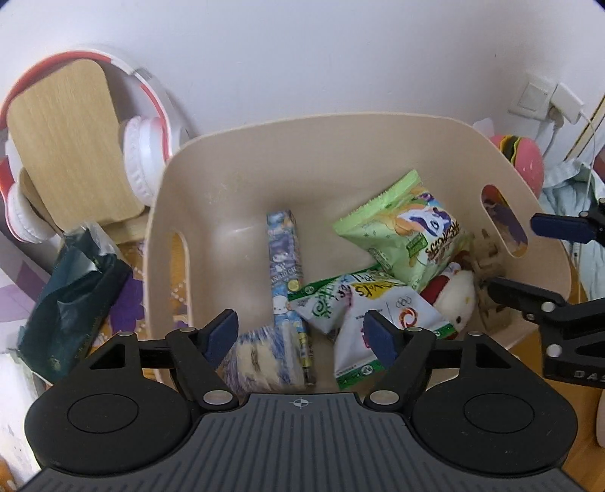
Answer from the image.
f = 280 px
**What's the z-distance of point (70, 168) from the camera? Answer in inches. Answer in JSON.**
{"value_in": 8.3}

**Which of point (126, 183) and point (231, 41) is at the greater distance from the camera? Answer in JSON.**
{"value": "point (126, 183)"}

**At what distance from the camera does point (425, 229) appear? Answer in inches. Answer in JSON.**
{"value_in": 8.6}

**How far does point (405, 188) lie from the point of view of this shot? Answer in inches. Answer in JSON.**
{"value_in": 10.6}

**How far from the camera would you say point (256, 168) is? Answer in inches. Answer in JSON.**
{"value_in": 9.4}

